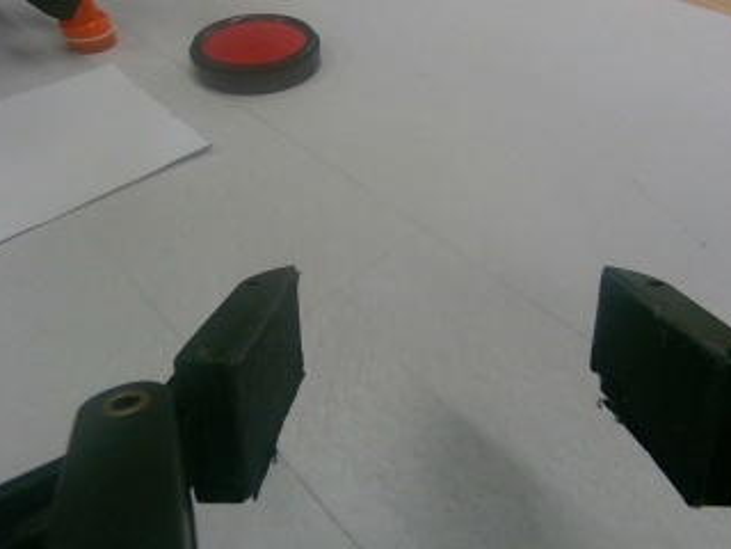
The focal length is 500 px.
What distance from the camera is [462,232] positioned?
188 millimetres

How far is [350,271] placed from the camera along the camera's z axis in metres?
0.178

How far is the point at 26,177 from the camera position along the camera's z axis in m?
0.219

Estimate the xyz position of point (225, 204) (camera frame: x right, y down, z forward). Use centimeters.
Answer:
(-5.6, -2.8, 20.3)

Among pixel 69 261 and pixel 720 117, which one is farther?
pixel 720 117

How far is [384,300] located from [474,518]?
0.073 meters

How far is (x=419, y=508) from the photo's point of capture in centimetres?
12.5

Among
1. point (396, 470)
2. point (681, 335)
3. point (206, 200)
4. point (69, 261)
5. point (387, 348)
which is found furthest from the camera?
point (206, 200)

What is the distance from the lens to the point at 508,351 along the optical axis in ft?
0.502

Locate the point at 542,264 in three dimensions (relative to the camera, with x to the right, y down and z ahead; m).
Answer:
(0.064, -0.004, 0.176)

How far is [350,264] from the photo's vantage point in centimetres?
18.0

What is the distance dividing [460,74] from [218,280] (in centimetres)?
17.6

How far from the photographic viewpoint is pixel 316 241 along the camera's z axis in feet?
0.617

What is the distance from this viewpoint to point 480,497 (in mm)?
125

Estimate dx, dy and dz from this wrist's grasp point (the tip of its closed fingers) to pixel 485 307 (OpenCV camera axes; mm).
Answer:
(23, 5, 53)

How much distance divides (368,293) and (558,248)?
0.241 ft

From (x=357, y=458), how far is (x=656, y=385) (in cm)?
8.2

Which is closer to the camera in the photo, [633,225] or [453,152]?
[633,225]

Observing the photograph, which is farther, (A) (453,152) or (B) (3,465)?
(A) (453,152)

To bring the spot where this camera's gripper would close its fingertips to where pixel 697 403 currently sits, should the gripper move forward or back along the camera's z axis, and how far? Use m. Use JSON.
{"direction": "back", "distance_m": 0.045}

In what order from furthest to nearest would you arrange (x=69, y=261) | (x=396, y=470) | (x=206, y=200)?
(x=206, y=200)
(x=69, y=261)
(x=396, y=470)

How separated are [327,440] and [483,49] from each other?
24.5 cm

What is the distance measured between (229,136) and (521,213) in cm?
13.8

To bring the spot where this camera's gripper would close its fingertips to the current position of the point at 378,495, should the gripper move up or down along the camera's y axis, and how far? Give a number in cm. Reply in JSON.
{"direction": "down", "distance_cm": 5.0}

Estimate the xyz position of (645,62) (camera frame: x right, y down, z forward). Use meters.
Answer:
(0.160, -0.121, 0.271)

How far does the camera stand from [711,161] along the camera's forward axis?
0.696 ft

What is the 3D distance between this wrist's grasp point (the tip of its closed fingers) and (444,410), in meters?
0.045
